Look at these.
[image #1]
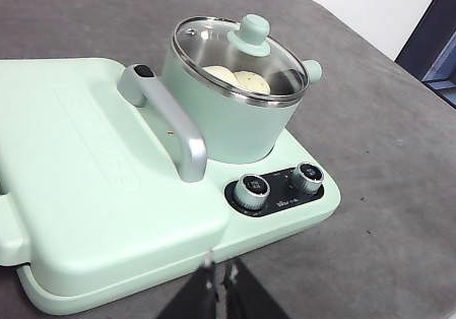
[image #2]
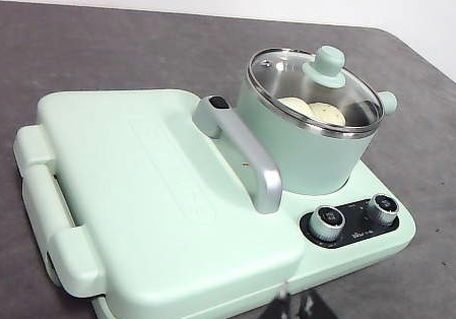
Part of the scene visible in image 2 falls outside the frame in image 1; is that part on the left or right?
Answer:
left
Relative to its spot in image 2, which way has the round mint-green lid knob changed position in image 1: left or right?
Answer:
left
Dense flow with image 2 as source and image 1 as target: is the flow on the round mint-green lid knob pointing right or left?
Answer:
left
